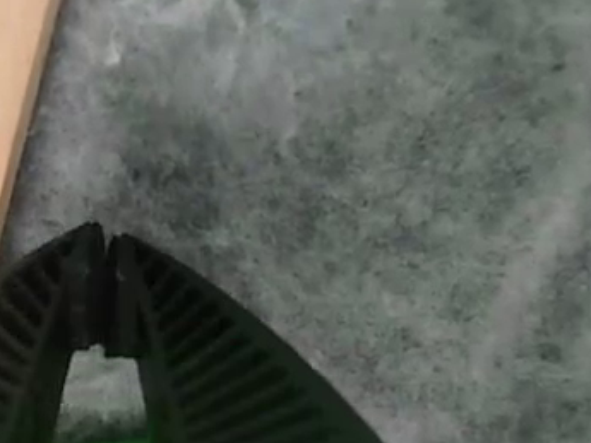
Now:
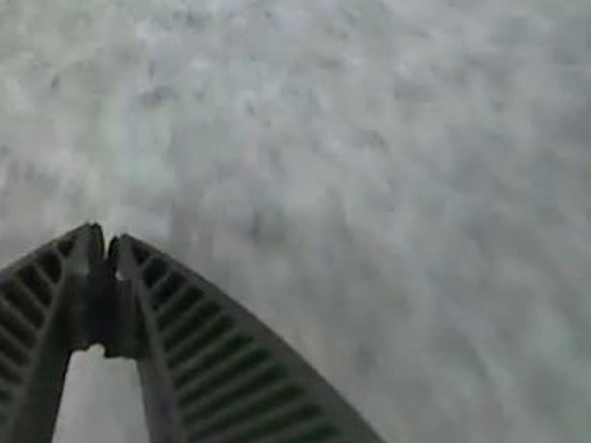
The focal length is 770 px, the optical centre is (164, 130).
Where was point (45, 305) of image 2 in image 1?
on the gripper
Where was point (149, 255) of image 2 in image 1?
on the gripper
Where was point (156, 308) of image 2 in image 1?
on the gripper
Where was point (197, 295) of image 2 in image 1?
on the gripper
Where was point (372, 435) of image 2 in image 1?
on the gripper
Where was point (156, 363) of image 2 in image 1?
on the gripper
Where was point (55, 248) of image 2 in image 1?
on the gripper
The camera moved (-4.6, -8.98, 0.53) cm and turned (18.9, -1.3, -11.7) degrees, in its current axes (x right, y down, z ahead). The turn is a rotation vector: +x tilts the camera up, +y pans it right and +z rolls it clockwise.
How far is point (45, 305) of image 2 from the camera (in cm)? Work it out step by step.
Match in image 1: it moves with the camera, so can't triangulate
Estimated depth ≈ 10.9 cm
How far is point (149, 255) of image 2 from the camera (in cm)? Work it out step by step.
Match in image 1: it moves with the camera, so can't triangulate
Estimated depth ≈ 11.6 cm
